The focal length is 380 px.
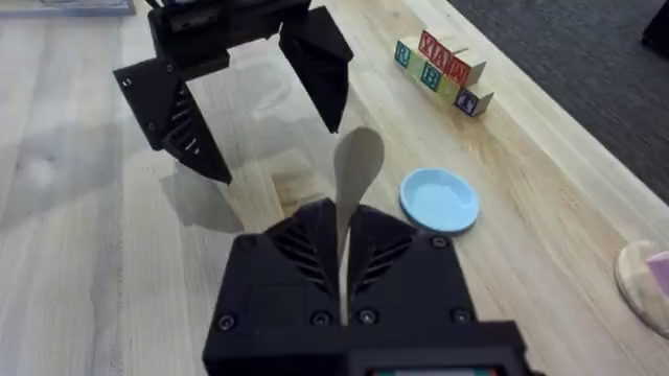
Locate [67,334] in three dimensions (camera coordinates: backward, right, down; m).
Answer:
(-0.272, -0.193, 0.109)

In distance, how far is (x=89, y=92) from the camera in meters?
0.440

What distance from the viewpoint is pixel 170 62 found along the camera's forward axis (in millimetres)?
274

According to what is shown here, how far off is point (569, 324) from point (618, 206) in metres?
0.173

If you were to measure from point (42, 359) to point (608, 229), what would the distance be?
0.501 metres

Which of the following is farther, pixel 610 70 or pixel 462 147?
pixel 610 70

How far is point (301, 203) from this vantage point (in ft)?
1.212

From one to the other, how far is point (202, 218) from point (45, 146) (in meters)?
0.186

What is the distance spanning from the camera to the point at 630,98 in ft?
7.202

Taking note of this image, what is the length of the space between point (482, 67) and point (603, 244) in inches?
9.38

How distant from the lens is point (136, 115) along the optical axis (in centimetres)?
26.2

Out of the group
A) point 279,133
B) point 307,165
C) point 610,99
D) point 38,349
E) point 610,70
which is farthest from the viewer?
point 610,70

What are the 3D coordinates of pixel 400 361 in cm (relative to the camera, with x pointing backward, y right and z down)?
(-9.2, 1.5, 4.4)

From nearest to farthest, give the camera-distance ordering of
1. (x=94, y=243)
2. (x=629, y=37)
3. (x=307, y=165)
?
(x=94, y=243) < (x=307, y=165) < (x=629, y=37)

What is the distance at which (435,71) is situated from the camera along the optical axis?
502mm

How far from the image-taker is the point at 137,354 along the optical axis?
0.269m

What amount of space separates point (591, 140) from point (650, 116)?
215.5 cm

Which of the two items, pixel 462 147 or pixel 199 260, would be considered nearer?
pixel 199 260

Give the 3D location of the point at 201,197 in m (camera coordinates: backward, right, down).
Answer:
(-0.362, -0.130, 0.015)

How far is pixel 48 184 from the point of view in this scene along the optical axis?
35.3 cm

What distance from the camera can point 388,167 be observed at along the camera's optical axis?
41.3 centimetres

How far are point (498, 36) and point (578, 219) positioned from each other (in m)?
2.496

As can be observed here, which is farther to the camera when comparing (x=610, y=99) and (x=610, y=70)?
(x=610, y=70)
